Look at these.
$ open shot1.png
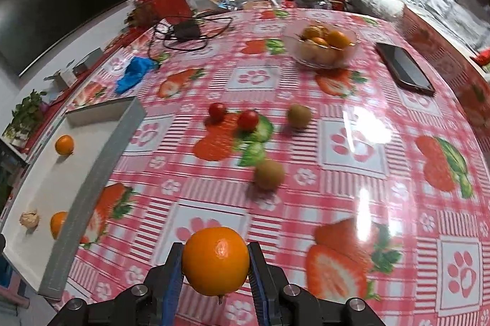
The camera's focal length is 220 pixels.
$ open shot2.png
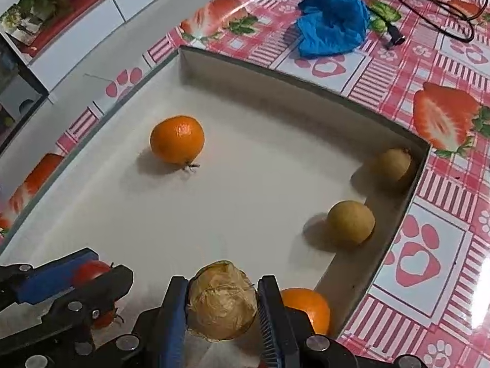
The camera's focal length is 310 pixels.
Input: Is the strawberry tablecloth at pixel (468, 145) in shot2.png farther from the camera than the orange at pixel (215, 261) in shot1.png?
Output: Yes
